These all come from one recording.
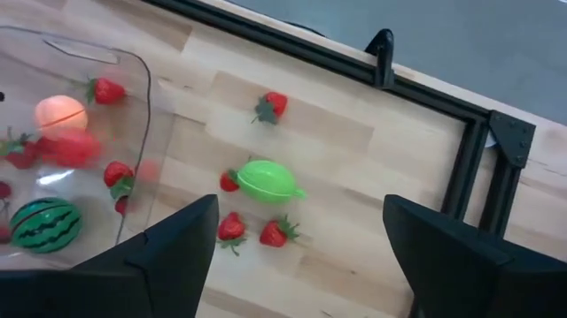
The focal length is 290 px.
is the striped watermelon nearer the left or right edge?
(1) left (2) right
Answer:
1
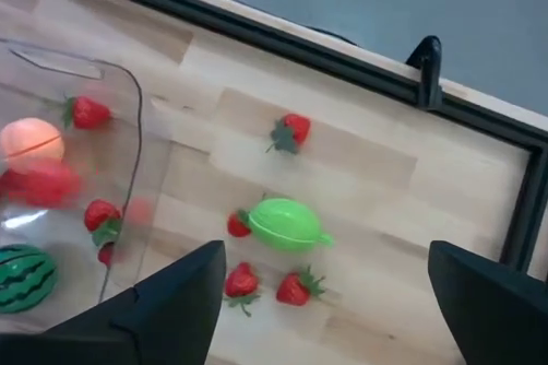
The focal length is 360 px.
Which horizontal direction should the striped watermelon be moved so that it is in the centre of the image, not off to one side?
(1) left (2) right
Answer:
2
